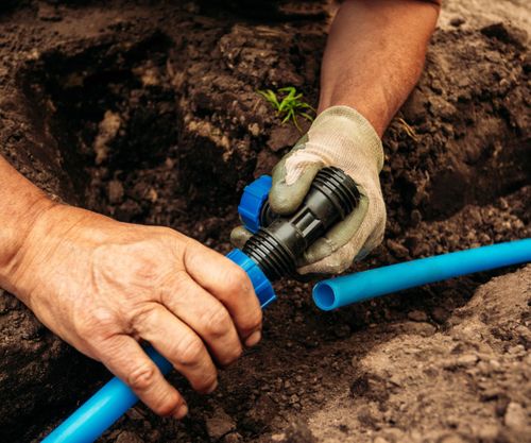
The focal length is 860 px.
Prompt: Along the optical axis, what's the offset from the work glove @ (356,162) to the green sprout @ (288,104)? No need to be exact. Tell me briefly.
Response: Close to 12 cm.

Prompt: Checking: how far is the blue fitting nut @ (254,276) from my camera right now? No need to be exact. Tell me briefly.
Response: Maybe 64 cm.

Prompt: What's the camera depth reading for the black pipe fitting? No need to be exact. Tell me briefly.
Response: 66 cm from the camera.

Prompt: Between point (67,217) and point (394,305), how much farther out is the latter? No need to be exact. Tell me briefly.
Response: Roughly 15 cm farther from the camera.

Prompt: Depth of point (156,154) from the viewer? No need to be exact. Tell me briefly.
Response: Depth: 95 cm.

